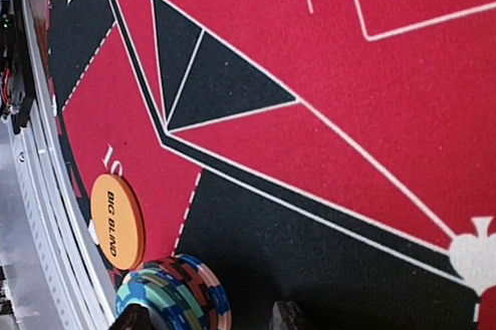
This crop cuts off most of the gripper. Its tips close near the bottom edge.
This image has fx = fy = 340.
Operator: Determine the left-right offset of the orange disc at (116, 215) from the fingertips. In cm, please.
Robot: 4.4 cm to the left
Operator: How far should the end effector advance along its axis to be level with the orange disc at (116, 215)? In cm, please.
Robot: 6.6 cm
